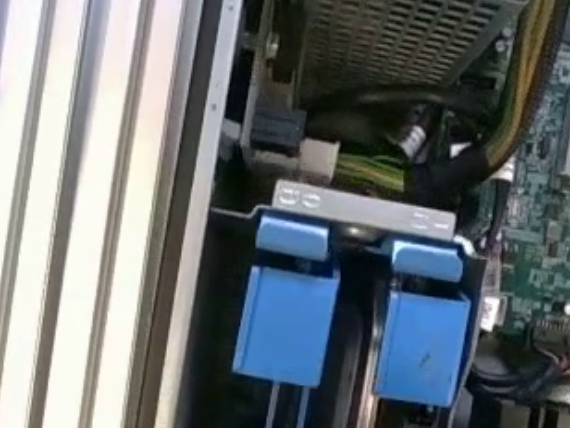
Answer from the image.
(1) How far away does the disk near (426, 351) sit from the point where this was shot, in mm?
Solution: I'd estimate 173 mm.
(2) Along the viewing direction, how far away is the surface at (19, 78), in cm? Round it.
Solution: Close to 34 cm.
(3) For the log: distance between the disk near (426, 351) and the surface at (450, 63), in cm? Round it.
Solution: Estimated: 10 cm.
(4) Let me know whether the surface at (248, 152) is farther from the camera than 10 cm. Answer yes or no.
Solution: yes
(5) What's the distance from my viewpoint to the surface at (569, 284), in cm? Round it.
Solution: Around 31 cm.
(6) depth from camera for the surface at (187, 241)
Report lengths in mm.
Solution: 163 mm, roughly.
